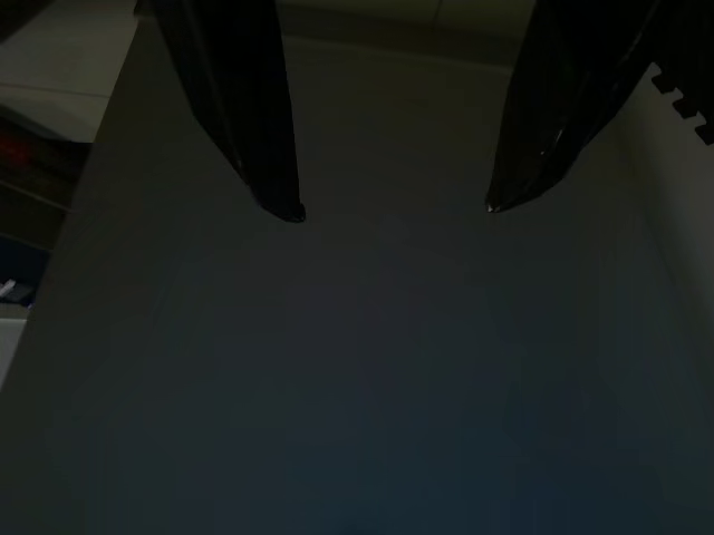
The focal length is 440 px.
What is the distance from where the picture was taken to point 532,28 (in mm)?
85

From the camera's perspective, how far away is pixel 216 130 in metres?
0.08

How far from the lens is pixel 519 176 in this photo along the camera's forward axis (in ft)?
0.32

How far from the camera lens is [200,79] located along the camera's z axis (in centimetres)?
7.1
